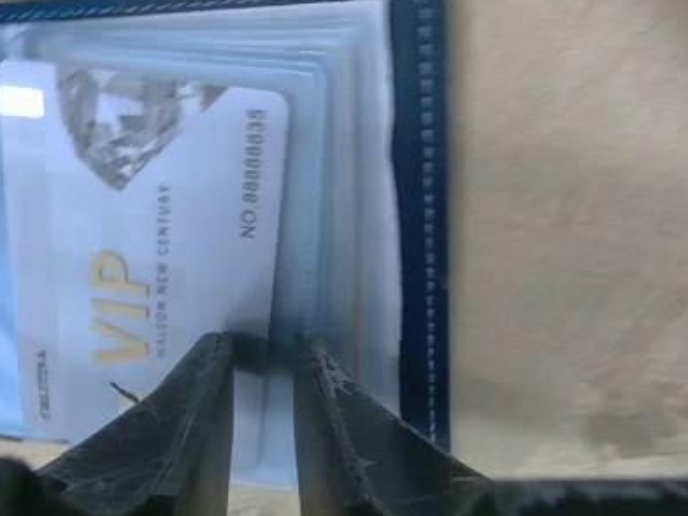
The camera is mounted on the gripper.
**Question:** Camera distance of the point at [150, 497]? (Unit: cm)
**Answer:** 6.9 centimeters

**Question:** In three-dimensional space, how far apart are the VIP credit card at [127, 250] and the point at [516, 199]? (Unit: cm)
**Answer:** 7.6 centimeters

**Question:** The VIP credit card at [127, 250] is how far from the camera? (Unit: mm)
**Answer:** 152 millimeters

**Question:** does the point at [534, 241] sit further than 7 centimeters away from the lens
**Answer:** yes

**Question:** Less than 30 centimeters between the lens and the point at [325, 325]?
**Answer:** yes

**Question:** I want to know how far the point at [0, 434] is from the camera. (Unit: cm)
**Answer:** 18.1 centimeters

